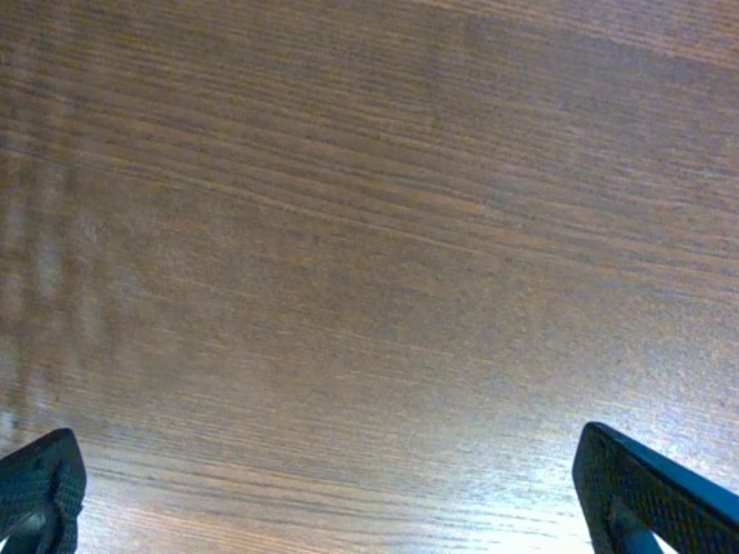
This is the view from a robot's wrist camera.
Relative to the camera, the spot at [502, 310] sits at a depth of 10.1 inches.
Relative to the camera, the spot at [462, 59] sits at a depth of 9.3 inches.
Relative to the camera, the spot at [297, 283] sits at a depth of 9.8 inches.
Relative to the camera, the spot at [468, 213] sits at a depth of 9.7 inches.
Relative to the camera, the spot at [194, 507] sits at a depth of 10.5 inches.
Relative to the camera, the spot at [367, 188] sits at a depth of 9.6 inches.
